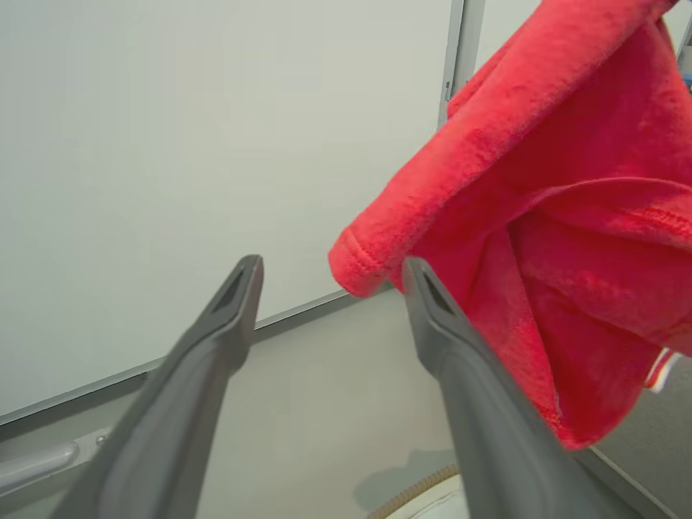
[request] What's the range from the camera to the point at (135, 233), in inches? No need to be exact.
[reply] Somewhere near 19 in.
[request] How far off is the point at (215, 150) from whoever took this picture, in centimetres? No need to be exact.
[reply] Roughly 48 cm.
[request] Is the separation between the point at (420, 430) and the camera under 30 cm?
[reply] No
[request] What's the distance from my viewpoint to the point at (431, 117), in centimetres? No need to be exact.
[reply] 67 cm or so.
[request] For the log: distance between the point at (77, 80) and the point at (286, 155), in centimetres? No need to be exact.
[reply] It's about 28 cm.
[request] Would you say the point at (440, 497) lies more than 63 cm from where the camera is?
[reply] No
